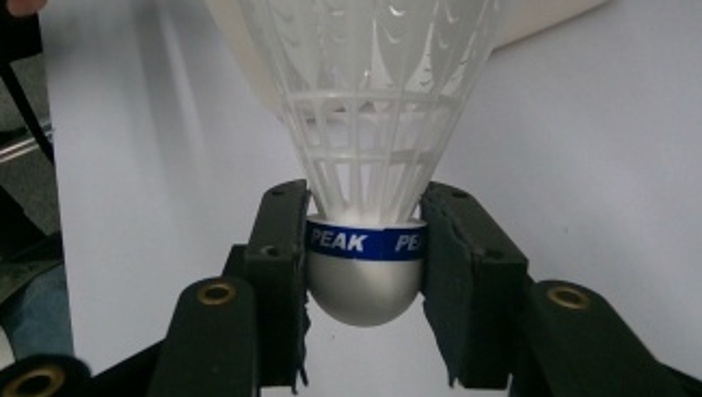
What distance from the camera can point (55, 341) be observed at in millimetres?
364

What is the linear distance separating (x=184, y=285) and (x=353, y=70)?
0.218 meters

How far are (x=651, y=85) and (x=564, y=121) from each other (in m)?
0.052

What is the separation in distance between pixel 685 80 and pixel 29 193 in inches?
48.30

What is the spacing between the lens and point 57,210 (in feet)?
3.355

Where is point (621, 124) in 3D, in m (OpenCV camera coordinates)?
(0.144, -0.040, 0.261)

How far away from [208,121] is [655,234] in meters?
0.254

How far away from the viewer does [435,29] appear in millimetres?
65

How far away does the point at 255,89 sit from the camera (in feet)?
0.853

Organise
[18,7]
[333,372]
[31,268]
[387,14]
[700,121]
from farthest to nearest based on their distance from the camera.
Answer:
[31,268] → [18,7] → [700,121] → [333,372] → [387,14]

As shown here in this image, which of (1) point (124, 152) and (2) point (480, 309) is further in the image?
(1) point (124, 152)

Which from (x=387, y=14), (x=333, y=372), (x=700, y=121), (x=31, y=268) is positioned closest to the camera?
(x=387, y=14)

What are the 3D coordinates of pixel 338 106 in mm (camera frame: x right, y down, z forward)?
(-2, -14, 69)

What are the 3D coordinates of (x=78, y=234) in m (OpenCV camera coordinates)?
(-0.166, 0.022, 0.275)

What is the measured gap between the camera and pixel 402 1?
0.205ft

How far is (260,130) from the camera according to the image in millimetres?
289

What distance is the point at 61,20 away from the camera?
362mm

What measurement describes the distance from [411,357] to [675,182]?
0.157 metres

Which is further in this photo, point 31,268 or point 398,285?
point 31,268

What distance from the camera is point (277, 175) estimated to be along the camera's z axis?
10.78 inches

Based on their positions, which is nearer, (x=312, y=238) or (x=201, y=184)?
(x=312, y=238)

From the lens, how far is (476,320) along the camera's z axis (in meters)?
0.074

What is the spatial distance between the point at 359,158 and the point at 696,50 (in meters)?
0.289
